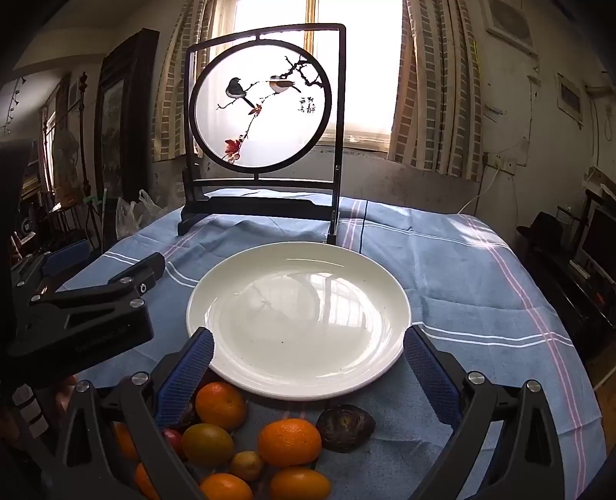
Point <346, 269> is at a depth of 0.345 metres.
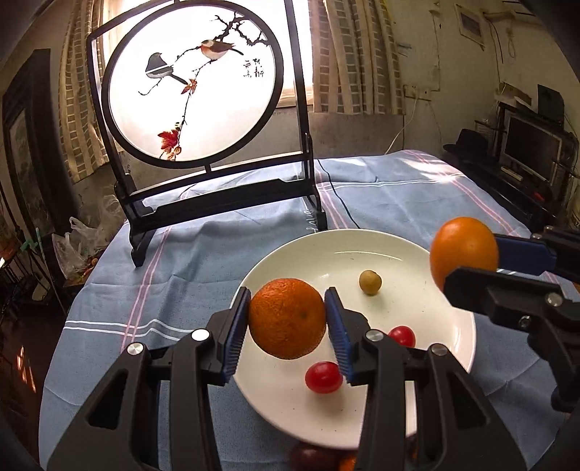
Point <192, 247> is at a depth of 0.344 metres.
